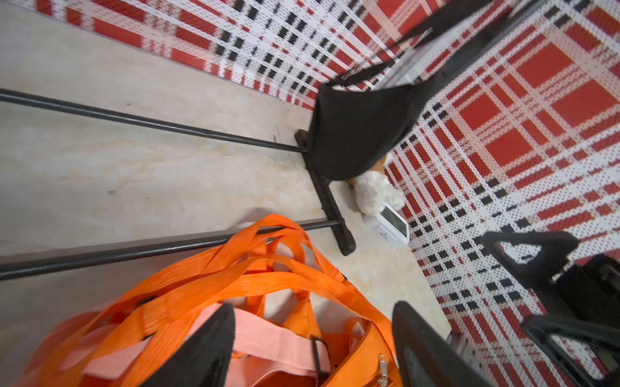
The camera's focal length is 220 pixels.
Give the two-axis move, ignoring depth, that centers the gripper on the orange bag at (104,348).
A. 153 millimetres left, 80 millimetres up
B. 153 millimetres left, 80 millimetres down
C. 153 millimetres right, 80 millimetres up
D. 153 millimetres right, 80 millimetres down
B. 153 millimetres left, 80 millimetres down

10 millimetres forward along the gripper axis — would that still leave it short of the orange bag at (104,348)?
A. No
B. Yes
B. Yes

